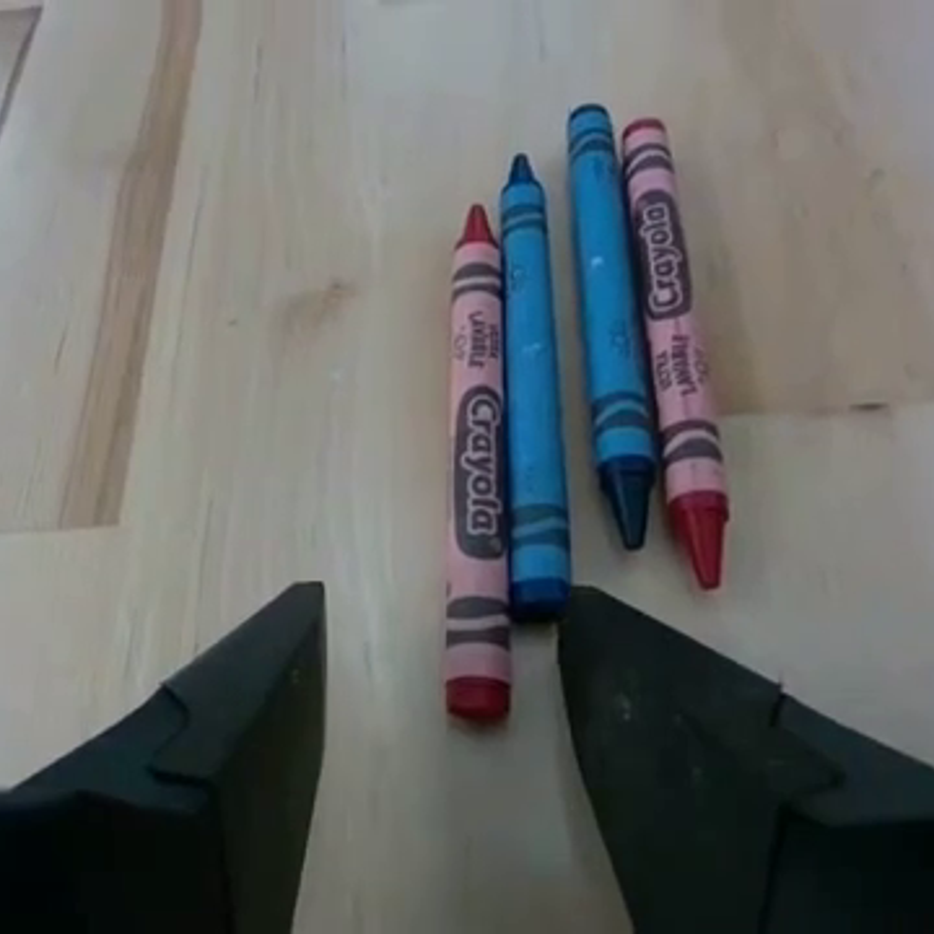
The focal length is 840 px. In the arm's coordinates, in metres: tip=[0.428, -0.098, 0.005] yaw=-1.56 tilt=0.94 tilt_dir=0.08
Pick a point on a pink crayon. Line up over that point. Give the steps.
Pink crayon: at (694, 468)
Going straight down, the gripper lands at: (448, 629)
Offset right in the picture ≈ 0.035 m
Offset up in the picture ≈ 0.022 m
Picture right, in the arm's axes = (cos(yaw), sin(yaw)) = (cos(-1.56), sin(-1.56)) = (0.011, -1.000)
Picture up, in the arm's axes = (-sin(yaw), cos(yaw)) = (1.000, 0.011)
Move = offset right × picture right + offset up × picture up = 0.035 × (0.011, -1.000) + 0.022 × (1.000, 0.011) = (0.022, -0.035) m
New position = tip + move = (0.428, -0.098) + (0.022, -0.035) = (0.450, -0.133) m
Length of the move = √(0.022² + (-0.035)²) = 0.041 m
Lined up before moving (within 0.02 m)? 0.041 ≥ 0.02, so no
